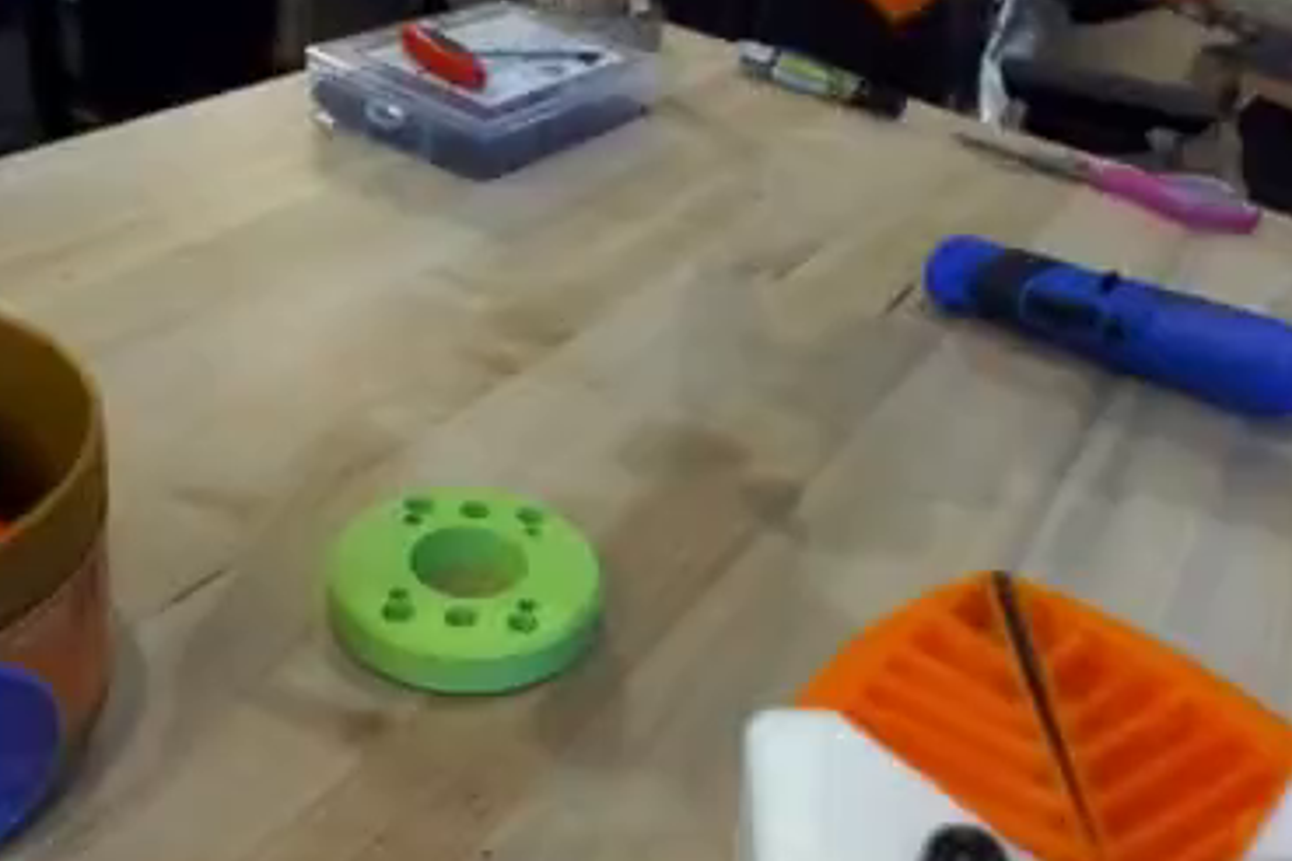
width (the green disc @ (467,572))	8.6 cm
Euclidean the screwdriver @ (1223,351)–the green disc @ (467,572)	39.0 cm
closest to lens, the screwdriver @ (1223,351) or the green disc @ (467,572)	the green disc
